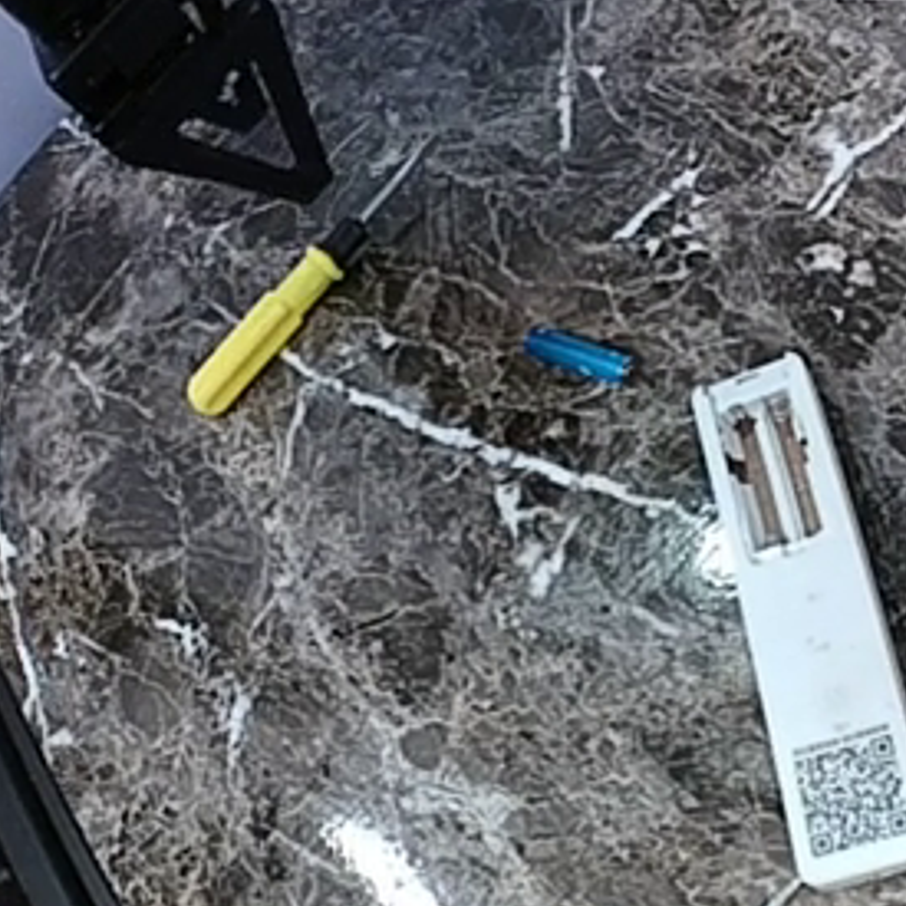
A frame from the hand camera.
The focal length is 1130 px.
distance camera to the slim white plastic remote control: 28 centimeters
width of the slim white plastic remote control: 4 centimeters
